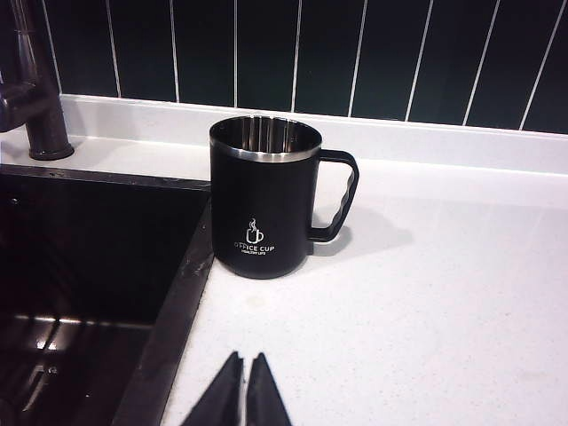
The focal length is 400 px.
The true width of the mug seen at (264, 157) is 0.112 meters.
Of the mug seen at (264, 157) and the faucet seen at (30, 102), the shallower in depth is the mug.
